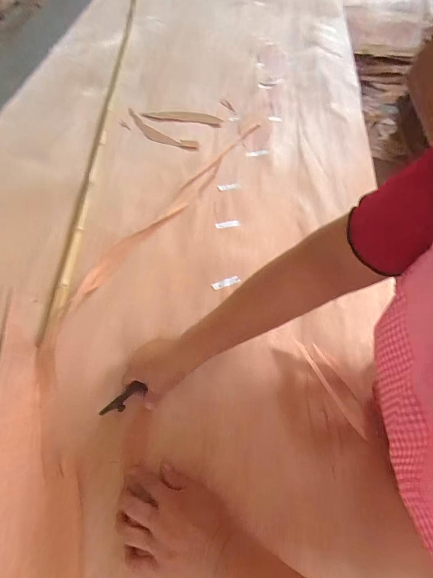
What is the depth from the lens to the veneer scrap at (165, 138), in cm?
76.8
